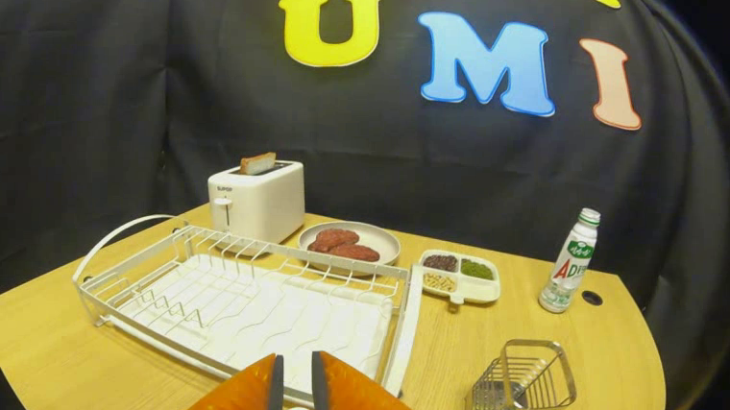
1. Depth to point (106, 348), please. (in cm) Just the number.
25.1
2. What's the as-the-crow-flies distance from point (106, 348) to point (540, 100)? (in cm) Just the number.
101.0
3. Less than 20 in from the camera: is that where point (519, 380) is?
yes
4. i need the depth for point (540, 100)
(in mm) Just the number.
664
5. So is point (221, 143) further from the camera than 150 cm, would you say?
no
